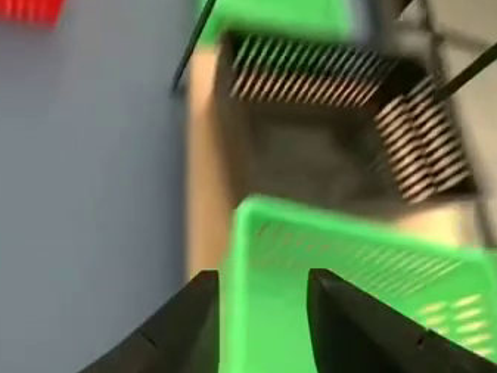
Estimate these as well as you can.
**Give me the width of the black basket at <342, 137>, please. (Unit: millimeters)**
My estimate is 104 millimeters.

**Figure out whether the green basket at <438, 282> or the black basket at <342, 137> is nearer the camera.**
The green basket, by the look of it.

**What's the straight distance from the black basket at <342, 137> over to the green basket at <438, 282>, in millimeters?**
Just about 123 millimeters.

